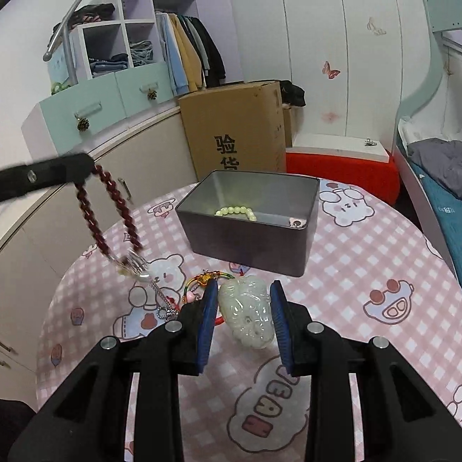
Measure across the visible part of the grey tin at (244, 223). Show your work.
Real span: about 11.5 cm
Edges: (236, 263), (255, 172)
Span in the image = sqrt((255 - 236)^2 + (263 - 172)^2) = 93 px
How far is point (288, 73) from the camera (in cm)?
118.7
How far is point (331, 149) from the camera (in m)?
1.203
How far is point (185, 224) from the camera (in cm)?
24.0
